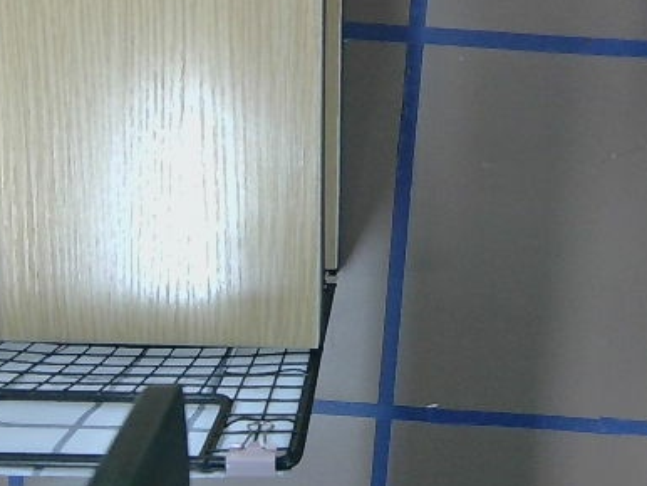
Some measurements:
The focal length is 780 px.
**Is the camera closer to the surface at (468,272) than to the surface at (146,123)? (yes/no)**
no

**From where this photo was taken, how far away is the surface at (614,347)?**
47.7 centimeters

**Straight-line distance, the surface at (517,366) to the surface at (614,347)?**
6.1 centimeters

